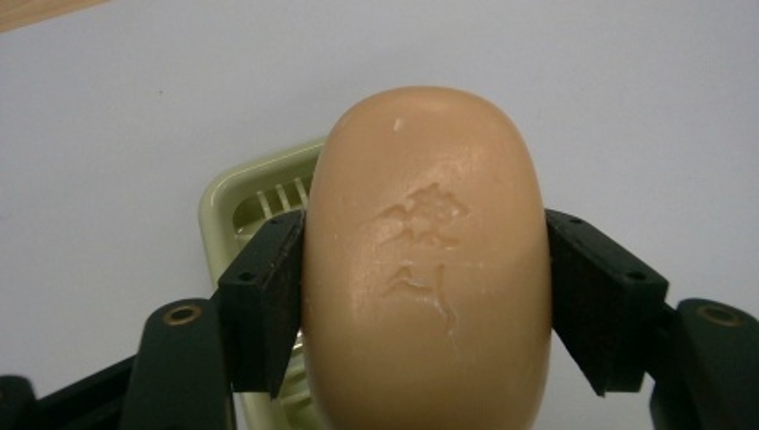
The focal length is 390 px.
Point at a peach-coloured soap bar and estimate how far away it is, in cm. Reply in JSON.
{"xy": [428, 273], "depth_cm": 7.5}
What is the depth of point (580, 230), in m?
0.09
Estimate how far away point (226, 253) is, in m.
0.15
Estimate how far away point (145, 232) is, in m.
0.19
